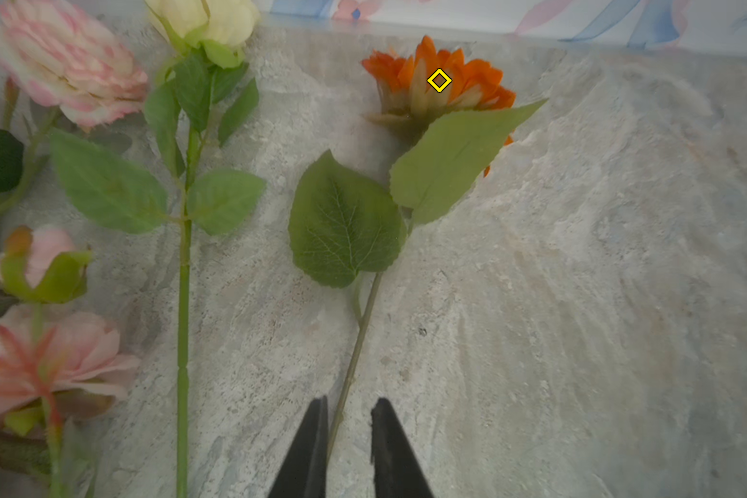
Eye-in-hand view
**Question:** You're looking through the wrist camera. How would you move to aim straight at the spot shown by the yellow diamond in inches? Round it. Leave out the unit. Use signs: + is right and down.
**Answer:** (+2, -3)

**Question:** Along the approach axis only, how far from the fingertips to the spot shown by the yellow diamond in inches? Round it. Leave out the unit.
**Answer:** 5

